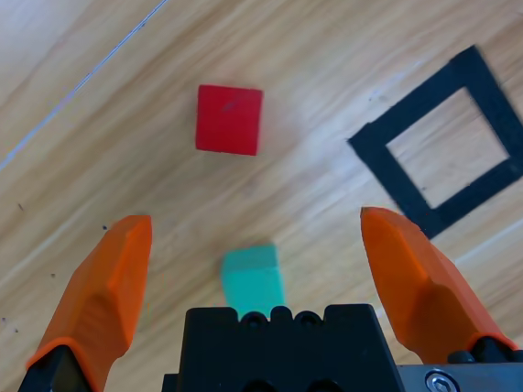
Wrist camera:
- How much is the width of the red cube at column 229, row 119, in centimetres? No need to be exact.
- Close to 4 centimetres.
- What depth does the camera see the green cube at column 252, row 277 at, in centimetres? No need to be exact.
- Depth: 25 centimetres.
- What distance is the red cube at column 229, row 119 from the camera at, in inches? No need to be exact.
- Around 9 inches.
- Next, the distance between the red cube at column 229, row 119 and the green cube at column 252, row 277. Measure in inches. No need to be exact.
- Looks like 4 inches.
